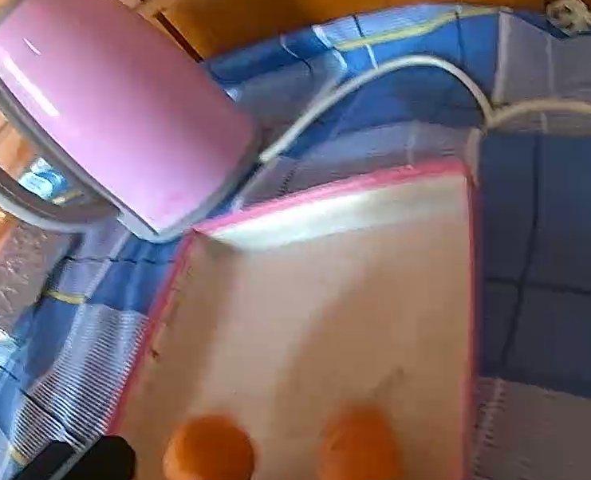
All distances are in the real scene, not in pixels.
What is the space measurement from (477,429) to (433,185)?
0.124 meters

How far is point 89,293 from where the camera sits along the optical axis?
0.444 meters

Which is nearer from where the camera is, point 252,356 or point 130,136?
point 252,356

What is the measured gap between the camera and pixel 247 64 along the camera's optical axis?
497mm

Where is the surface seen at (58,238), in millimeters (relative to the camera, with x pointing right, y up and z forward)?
(-289, 14, 558)

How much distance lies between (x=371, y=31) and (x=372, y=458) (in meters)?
0.382

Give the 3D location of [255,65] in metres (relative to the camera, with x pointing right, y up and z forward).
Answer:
(-0.040, 0.186, 0.495)

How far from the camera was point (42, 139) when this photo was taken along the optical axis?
33.5cm

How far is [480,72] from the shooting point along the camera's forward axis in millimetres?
337

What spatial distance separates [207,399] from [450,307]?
5.45 inches

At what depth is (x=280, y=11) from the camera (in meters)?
0.462

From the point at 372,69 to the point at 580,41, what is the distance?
0.171 meters

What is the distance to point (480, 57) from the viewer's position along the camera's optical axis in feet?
1.132

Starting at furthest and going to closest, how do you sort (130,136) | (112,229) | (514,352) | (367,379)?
(112,229) → (130,136) → (367,379) → (514,352)

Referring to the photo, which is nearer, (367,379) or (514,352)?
(514,352)

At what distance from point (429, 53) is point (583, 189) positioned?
0.693ft

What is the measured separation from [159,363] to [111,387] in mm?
71

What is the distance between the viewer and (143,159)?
36.0 cm

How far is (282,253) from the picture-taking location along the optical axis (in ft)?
1.002

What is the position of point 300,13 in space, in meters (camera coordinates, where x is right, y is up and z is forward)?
(0.005, 0.230, 0.456)

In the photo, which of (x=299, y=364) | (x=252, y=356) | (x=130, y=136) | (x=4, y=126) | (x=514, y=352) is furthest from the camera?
(x=4, y=126)

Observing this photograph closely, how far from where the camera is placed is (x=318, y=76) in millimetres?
469

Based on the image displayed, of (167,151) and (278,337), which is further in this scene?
(167,151)
